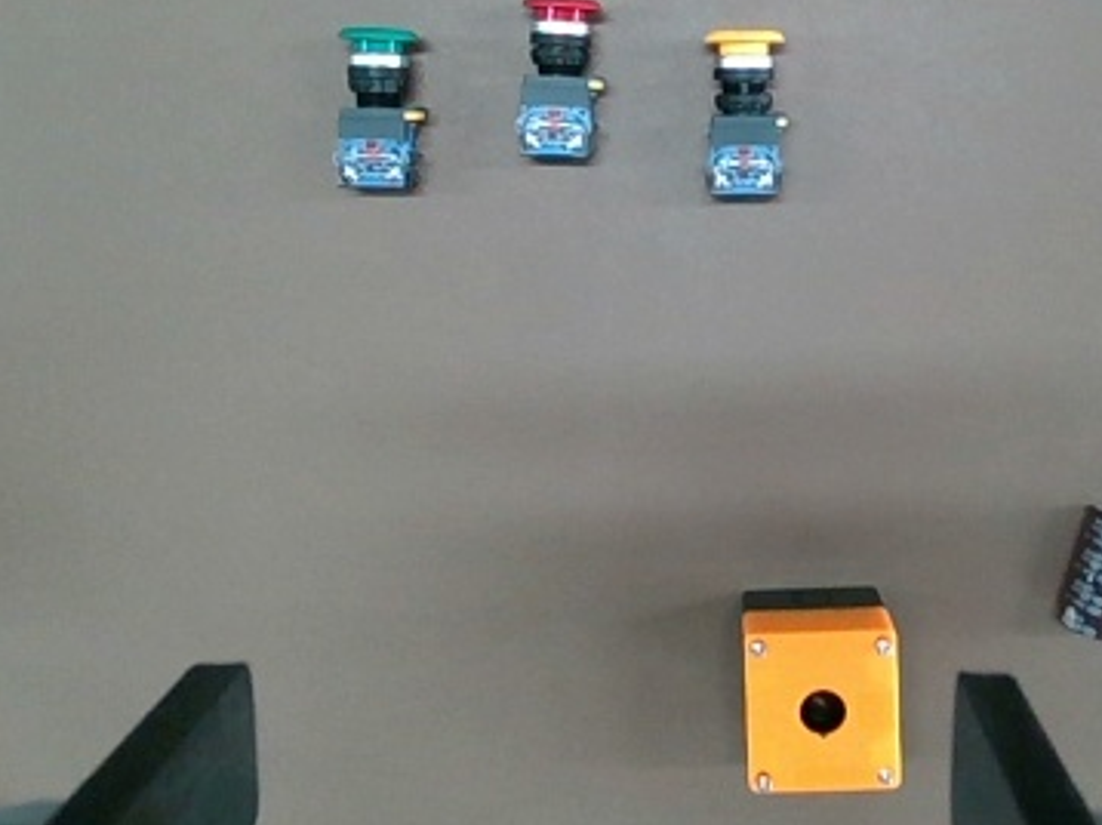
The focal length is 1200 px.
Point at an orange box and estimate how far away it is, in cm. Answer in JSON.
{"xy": [820, 647], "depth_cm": 55.7}
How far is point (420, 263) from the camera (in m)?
0.611
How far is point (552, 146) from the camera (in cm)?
57.8
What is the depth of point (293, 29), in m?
0.603
